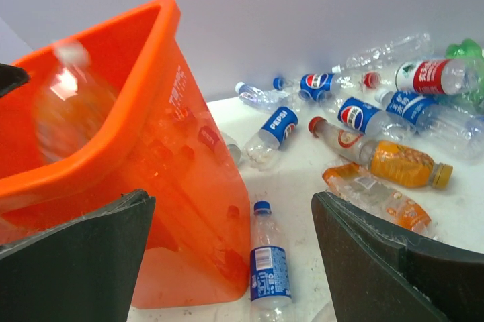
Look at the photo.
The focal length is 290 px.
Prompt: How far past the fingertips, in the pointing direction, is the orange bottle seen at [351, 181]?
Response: ~213 mm

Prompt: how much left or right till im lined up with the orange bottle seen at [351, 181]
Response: Right by 200 mm

